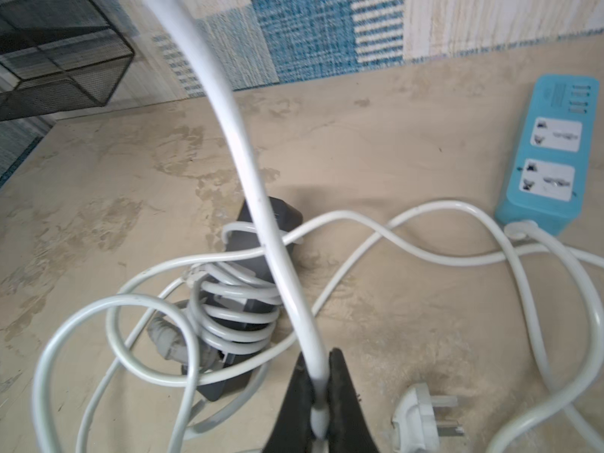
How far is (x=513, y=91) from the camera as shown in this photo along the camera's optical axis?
28.5cm

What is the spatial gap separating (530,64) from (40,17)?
0.756m

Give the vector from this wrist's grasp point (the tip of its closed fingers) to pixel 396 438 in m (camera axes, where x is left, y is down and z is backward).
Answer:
(-0.059, 0.088, -0.079)

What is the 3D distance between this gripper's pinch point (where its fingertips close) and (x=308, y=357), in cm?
2.1

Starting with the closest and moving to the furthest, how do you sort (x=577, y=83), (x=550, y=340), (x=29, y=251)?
(x=550, y=340), (x=577, y=83), (x=29, y=251)

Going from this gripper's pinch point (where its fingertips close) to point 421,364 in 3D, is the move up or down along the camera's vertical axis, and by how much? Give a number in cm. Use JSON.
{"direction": "down", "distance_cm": 5.1}

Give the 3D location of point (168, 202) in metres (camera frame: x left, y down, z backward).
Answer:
(0.190, -0.032, -0.381)

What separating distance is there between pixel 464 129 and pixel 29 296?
0.602m

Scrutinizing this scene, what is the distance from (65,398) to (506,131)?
0.539 m

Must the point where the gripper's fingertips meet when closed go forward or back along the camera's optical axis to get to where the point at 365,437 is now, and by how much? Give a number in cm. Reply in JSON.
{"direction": "back", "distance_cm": 3.6}

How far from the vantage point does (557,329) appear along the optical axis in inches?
6.94

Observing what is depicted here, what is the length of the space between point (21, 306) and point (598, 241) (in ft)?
2.142

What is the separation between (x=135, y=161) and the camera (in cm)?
46.1

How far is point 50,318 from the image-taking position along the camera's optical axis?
0.345 meters

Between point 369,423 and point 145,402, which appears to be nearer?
point 369,423

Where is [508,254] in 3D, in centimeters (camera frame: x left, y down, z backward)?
(-17.2, 2.2, -20.1)

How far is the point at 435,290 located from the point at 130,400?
304mm

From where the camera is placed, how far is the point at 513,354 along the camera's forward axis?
0.179m

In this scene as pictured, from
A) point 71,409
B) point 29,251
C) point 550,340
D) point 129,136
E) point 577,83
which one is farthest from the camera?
point 129,136

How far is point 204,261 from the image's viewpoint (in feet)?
0.716

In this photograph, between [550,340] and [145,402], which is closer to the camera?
[550,340]

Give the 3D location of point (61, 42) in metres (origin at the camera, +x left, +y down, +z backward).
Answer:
(0.428, -0.306, -0.483)

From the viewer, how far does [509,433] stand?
15.7 centimetres

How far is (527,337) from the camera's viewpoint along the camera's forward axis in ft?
0.594

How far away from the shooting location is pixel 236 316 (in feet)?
0.676

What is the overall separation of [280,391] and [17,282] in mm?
439
